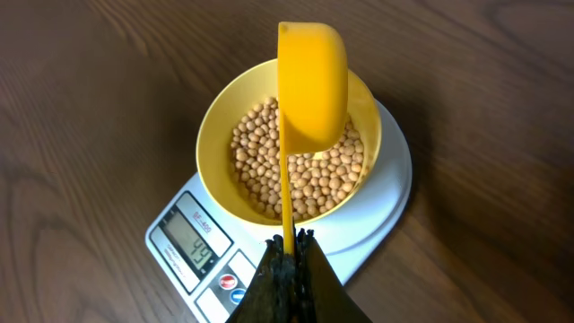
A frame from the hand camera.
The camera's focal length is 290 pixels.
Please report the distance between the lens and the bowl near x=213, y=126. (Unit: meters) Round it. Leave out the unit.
0.21
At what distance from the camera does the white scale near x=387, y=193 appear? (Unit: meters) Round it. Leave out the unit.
0.20
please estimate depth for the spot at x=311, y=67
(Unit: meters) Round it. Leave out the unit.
0.12
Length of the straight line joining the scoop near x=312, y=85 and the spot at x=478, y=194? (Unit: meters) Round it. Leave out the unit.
0.17
